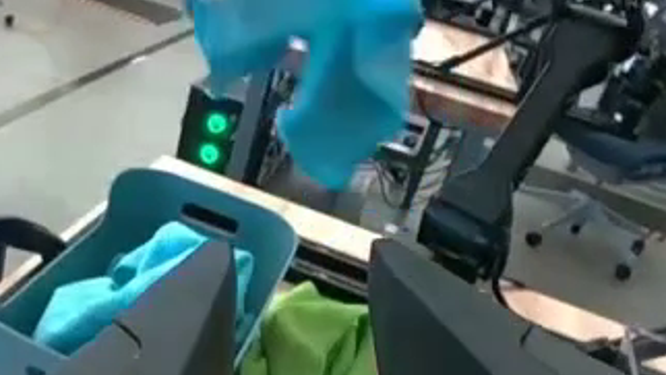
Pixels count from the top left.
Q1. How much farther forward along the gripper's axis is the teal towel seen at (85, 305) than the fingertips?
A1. Around 0.351 m.

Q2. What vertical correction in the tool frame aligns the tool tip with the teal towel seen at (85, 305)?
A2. 0.229 m down.

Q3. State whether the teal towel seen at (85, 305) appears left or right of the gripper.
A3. Left.

